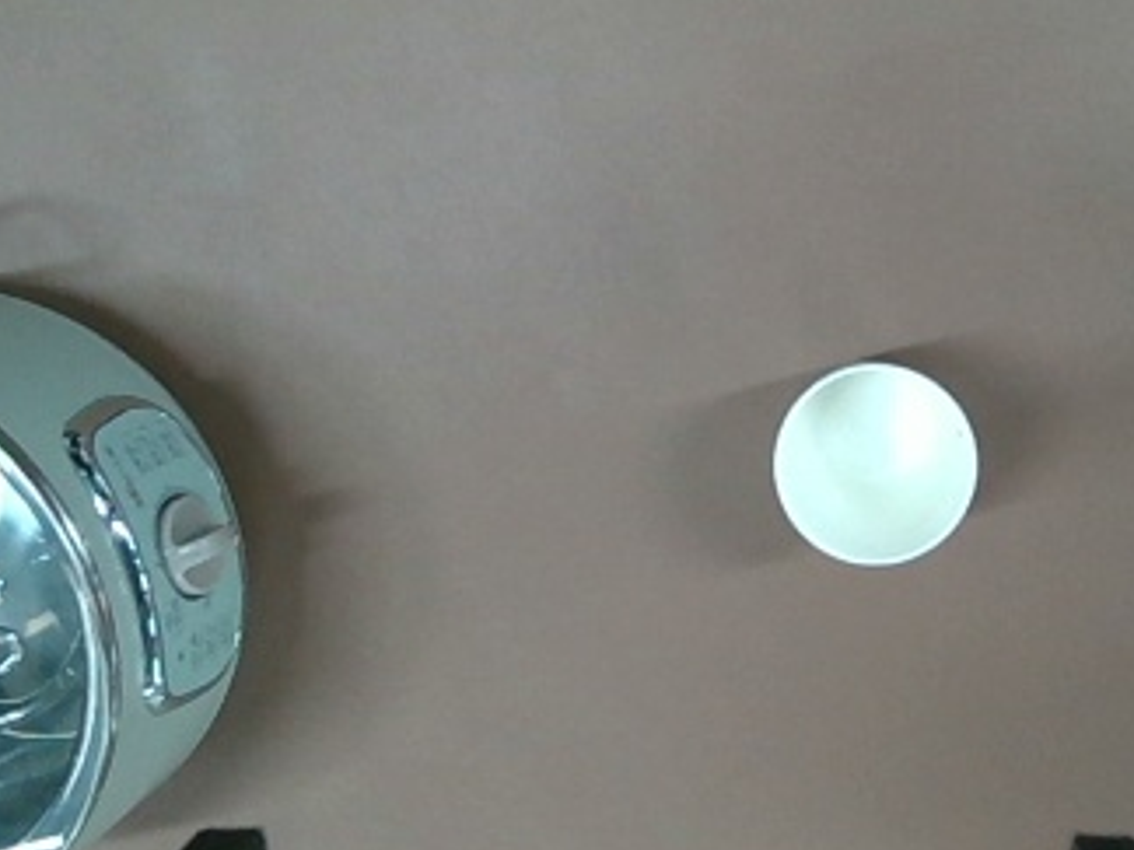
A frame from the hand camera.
> Please report the distance between the lens and the cup. [mm] Tell me briefly.
523 mm, roughly.
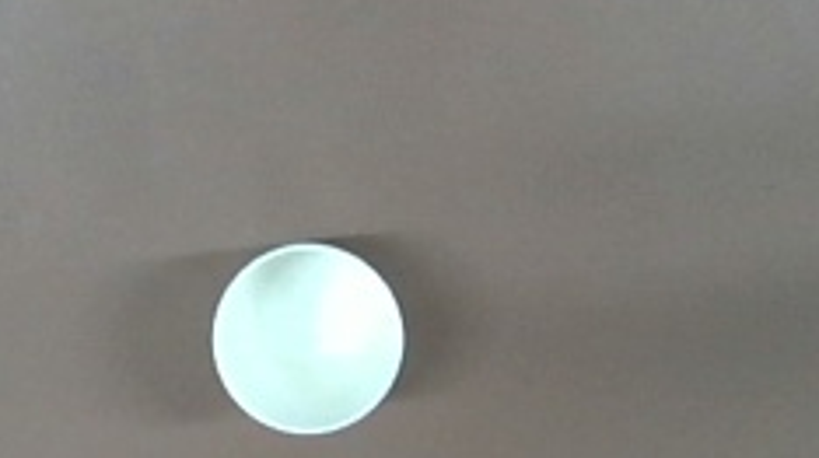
> Please report the distance between the lens and the cup. [mm] Tell me briefly.
556 mm, roughly.
